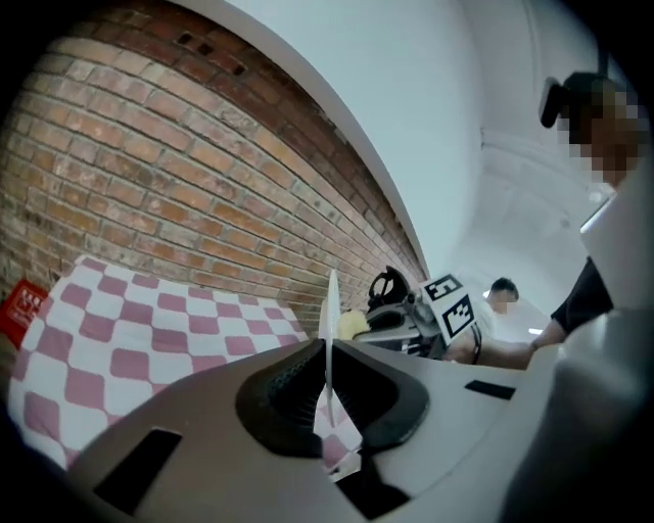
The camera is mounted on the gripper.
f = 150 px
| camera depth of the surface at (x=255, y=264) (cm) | 53 |
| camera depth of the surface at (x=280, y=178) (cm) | 43 |
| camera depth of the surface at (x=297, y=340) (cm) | 52 |
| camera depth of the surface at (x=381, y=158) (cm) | 42 |
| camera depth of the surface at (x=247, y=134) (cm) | 31 |
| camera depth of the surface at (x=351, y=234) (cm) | 73 |
